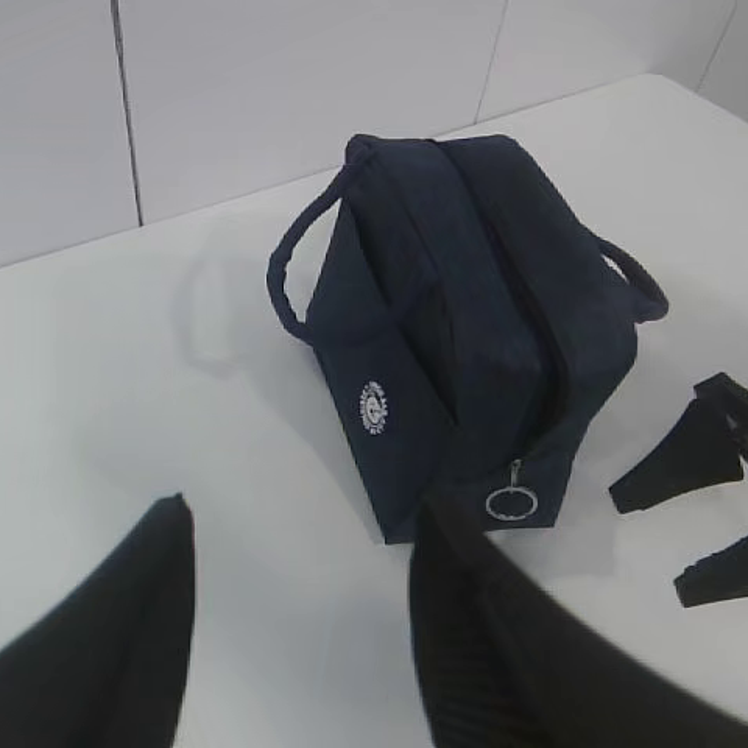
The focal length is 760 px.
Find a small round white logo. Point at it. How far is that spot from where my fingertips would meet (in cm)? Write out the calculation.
Where the fingertips would meet: pixel (306, 575), depth ~ 12.0 cm
Small round white logo: pixel (374, 409), depth ~ 48.7 cm
Ahead = object depth - fingertip depth = 48.7 - 12.0 = 36.7 cm
Right of the fingertips ~ 5.2 cm
Down from the fingertips ~ 0.3 cm
Total distance = sqrt(ahead**2 + right**2 + down**2) = sqrt(36.7**2 + 5.2**2 + 0.3**2) = 37.1 cm
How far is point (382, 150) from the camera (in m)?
0.456
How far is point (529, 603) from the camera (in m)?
0.087
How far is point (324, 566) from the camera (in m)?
0.485
